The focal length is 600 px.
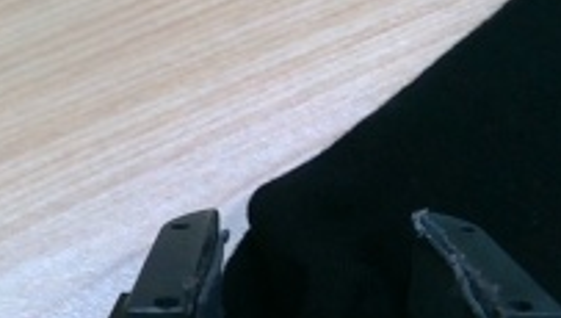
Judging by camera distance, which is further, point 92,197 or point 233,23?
point 233,23

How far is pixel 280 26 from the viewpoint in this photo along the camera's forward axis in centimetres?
15.1

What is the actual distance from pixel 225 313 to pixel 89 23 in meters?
0.089

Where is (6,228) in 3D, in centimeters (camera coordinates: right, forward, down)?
(-5.6, 11.9, 1.4)

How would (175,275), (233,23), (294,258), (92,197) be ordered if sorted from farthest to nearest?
(233,23) > (92,197) > (294,258) > (175,275)

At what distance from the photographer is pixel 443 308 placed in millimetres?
84

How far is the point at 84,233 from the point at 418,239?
0.217ft

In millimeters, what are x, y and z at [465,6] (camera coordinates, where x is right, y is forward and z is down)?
(46, 157, -38)

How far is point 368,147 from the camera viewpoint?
4.59 inches

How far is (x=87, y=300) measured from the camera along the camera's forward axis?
11.2 centimetres

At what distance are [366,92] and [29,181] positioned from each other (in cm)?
7.7

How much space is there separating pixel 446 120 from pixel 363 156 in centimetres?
2.0

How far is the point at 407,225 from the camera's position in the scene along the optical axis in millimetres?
105

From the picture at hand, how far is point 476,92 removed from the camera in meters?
0.128

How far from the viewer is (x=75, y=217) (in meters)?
0.121

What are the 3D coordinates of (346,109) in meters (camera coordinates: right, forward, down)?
(0.015, 0.138, -0.011)

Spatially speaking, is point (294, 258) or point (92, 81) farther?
point (92, 81)

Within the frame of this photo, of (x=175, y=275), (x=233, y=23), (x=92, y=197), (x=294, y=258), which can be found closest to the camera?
(x=175, y=275)

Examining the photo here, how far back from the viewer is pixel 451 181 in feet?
0.368

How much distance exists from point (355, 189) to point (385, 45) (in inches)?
2.04

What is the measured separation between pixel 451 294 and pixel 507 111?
55 mm

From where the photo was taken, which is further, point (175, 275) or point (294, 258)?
point (294, 258)

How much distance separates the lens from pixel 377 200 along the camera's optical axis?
0.358 feet
